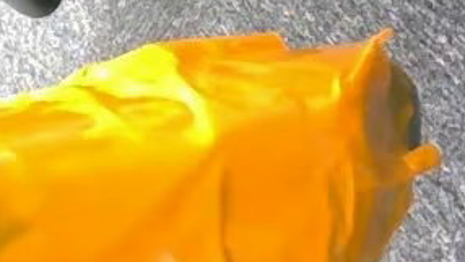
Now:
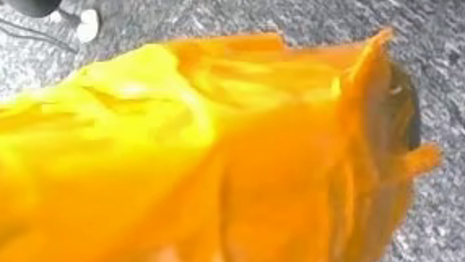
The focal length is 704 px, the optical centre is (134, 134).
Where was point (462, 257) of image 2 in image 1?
out of view
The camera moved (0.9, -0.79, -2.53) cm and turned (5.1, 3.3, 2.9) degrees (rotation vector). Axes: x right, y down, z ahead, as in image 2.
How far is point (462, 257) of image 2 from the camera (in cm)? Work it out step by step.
In image 1: out of view, so can't triangulate
Depth by eye ≈ 54.8 cm
